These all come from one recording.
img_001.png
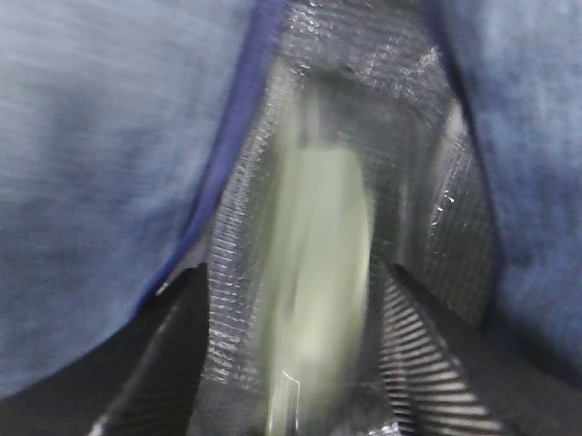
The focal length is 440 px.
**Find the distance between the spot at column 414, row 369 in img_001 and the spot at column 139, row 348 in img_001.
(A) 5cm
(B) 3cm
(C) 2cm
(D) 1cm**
(A) 5cm

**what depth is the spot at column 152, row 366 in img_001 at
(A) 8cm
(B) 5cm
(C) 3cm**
(A) 8cm

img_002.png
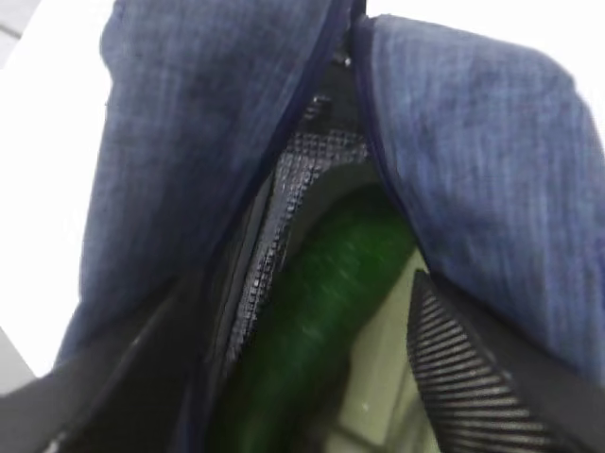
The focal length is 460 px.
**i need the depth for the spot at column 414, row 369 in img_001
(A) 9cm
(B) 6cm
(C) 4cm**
(A) 9cm

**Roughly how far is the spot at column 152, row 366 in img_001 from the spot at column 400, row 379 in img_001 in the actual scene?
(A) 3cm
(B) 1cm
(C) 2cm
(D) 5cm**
(D) 5cm

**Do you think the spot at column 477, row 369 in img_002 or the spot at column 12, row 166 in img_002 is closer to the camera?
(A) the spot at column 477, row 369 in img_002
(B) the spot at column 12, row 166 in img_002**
(A) the spot at column 477, row 369 in img_002

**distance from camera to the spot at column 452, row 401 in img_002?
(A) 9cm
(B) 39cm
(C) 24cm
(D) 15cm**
(A) 9cm

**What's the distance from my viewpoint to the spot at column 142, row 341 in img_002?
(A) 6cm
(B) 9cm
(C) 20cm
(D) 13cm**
(B) 9cm

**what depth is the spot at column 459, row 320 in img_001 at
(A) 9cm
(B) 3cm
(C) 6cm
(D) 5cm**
(A) 9cm

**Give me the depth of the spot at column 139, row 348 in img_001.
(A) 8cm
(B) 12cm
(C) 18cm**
(A) 8cm

